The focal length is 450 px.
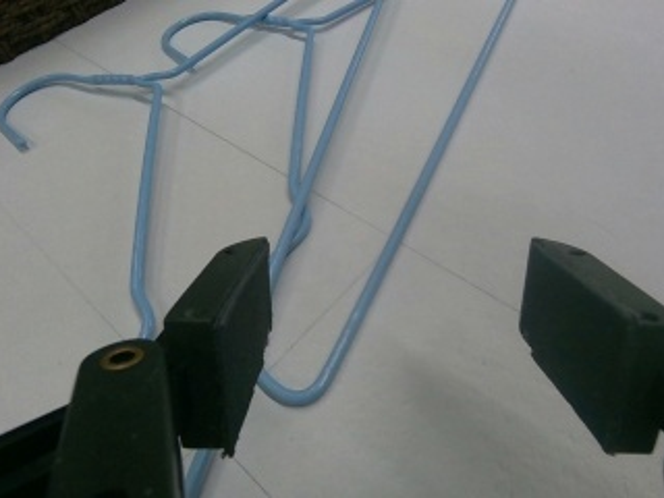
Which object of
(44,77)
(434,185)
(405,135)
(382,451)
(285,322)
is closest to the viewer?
(382,451)

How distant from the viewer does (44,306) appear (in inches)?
7.00

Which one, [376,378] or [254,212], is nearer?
[376,378]

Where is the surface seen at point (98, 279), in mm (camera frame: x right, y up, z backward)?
(-91, -12, -182)

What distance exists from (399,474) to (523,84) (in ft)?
0.622

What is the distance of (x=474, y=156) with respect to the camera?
194 mm

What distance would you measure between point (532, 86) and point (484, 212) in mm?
88

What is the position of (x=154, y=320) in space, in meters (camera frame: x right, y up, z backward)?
(-0.064, -0.026, -0.166)

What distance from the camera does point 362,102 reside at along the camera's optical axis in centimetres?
22.7

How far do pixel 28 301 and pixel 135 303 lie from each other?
46mm

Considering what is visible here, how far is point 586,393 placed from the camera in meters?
0.076

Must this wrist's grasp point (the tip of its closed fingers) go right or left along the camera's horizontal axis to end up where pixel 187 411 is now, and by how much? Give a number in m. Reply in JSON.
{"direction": "left", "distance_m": 0.037}

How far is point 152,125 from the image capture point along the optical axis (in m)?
0.234

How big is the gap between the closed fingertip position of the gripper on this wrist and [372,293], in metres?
0.049

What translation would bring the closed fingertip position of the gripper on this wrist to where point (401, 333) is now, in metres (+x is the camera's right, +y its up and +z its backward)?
(0.008, -0.022, -0.038)

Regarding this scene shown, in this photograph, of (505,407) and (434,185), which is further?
(434,185)

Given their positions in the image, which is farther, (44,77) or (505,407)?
(44,77)

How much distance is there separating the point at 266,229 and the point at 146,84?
0.442ft

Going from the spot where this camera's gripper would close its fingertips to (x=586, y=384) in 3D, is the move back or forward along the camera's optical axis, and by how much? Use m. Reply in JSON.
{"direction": "back", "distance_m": 0.036}

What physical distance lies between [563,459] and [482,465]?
0.022 m

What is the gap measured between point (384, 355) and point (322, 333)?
2.3 cm

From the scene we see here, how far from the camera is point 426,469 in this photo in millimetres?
124

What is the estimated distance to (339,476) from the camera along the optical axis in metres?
0.127

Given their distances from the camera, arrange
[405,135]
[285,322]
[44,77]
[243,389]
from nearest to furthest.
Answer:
[243,389] < [285,322] < [405,135] < [44,77]

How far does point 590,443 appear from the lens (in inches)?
4.77

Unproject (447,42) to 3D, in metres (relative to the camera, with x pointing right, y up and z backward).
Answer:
(0.065, 0.116, -0.249)

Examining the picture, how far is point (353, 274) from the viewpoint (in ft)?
0.546
